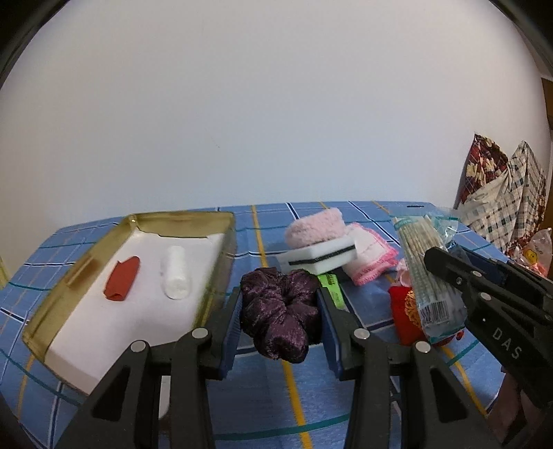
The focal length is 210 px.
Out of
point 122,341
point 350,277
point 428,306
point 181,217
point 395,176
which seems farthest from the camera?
point 395,176

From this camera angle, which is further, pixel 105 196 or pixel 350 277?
pixel 105 196

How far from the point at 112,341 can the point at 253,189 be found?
1.090 feet

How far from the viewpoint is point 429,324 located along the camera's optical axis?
0.11 metres

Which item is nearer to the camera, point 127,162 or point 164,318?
point 164,318

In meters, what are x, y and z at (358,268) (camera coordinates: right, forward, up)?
(0.083, 0.210, -0.033)

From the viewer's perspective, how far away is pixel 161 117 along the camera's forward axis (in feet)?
0.92

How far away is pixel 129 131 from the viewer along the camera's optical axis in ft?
0.90

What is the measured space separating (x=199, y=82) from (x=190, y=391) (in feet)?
1.28

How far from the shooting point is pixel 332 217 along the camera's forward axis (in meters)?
0.21

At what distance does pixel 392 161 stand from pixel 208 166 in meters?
0.40

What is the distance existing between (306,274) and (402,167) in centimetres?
47.8

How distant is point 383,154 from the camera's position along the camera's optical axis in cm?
41.2

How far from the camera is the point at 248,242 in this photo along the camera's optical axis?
11.55 inches

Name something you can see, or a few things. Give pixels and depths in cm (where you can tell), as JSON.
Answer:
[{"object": "red cloth roll", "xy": [121, 278]}, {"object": "white sponge", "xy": [319, 259], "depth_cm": 19.6}, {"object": "purple scrunchie", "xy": [279, 311], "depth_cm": 9.1}, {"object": "pink-edged cloth", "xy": [372, 259]}, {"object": "red pouch", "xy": [405, 318], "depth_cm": 15.2}, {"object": "pink fluffy cloth", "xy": [316, 228], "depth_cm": 20.9}]

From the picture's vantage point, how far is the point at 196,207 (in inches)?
14.86

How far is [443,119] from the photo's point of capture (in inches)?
15.45

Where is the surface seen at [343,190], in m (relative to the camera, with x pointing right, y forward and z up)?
(0.137, 0.433, 0.098)
